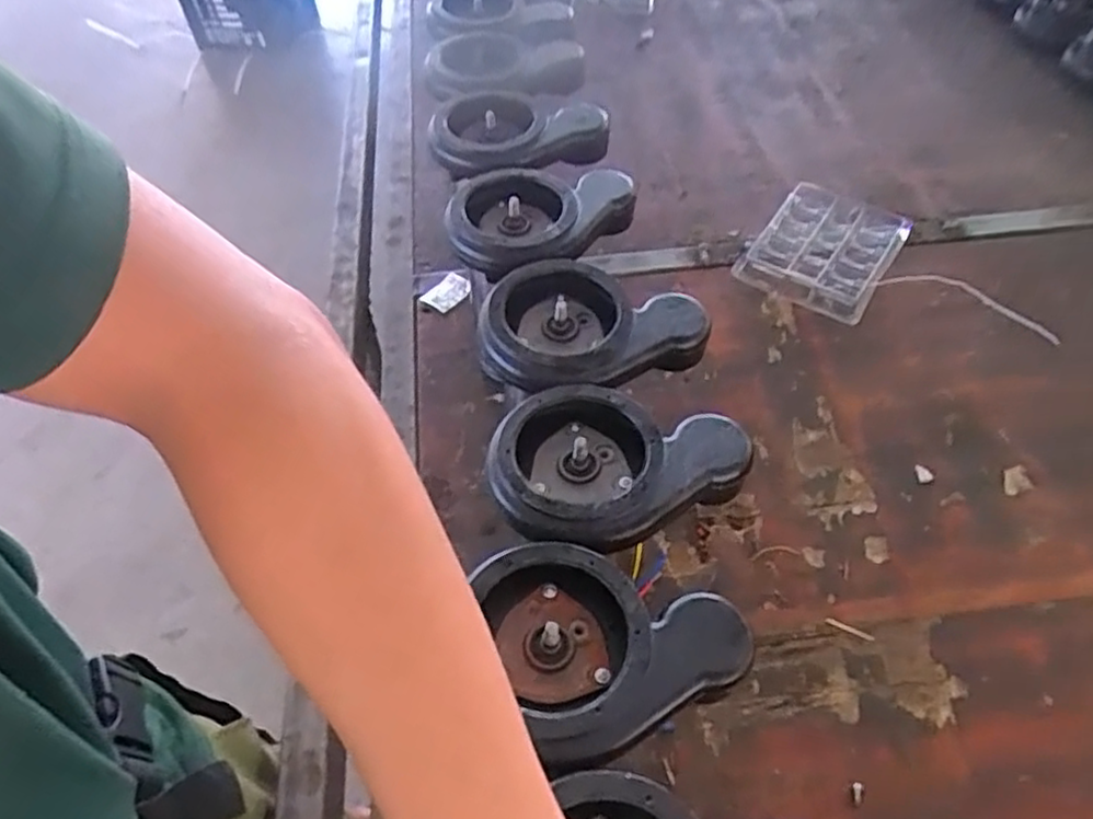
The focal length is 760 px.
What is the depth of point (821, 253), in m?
0.844
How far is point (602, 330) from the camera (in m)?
0.554
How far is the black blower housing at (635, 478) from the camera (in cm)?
49.4
